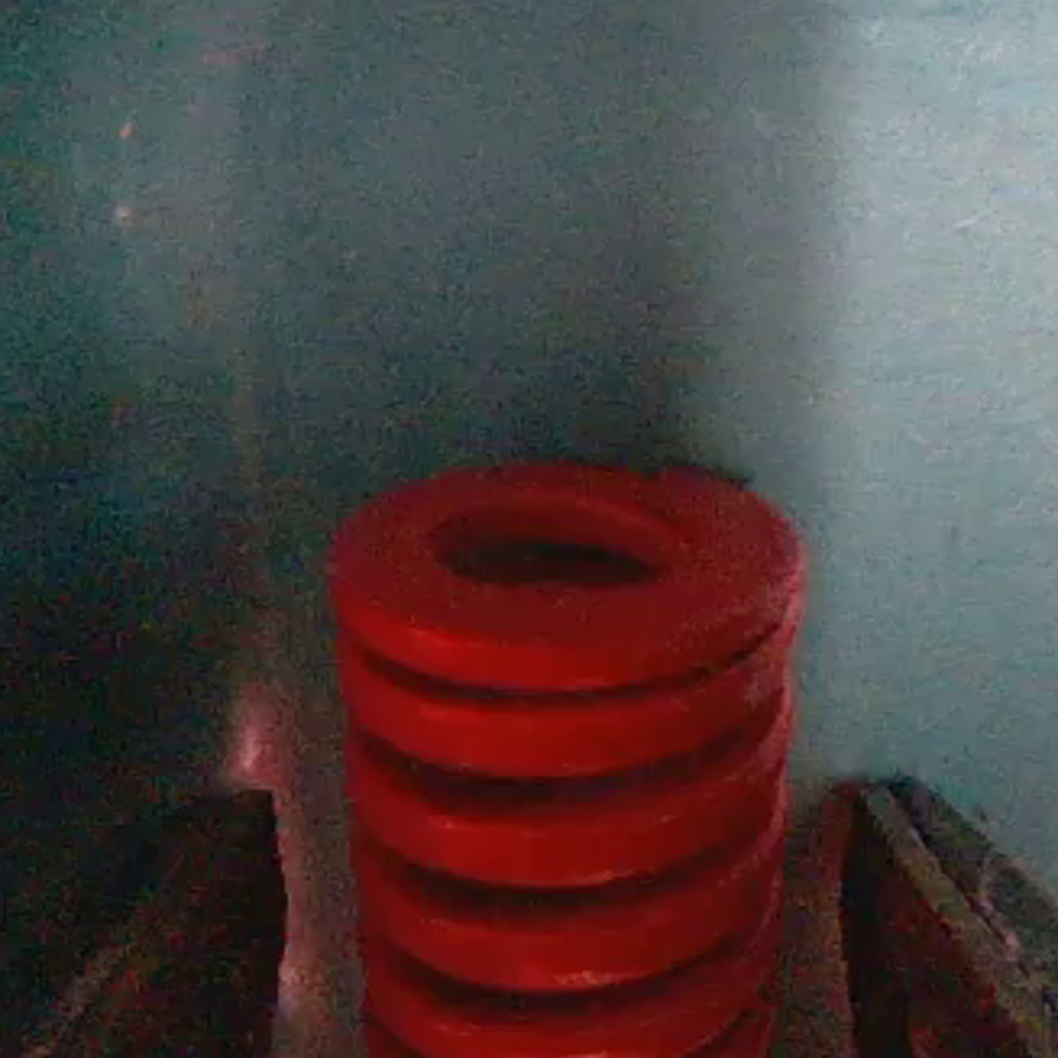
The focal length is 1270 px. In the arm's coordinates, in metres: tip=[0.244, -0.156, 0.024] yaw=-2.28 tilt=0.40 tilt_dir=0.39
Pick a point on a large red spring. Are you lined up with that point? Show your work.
Large red spring: pixel (564, 632)
Where the gripper would land: (555, 847)
Gap right in the picture ≈ 0.007 m
Gap up in the picture ≈ 0.026 m
Picture right, in the arm's axes = (cos(yaw), sin(yaw)) = (cos(-2.28), sin(-2.28)) = (-0.651, -0.759)
Picture up, in the arm's axes = (-sin(yaw), cos(yaw)) = (0.759, -0.651)
Move = gap right × picture right + gap up × picture up = 0.007 × (-0.651, -0.759) + 0.026 × (0.759, -0.651) = (0.015, -0.022) m
New position = tip + move = (0.244, -0.156) + (0.015, -0.022) = (0.259, -0.178) m
Distance to move = √(0.015² + (-0.022)²) = 0.027 m
Lined up (within 0.02 m)? 0.027 ≥ 0.02, so no
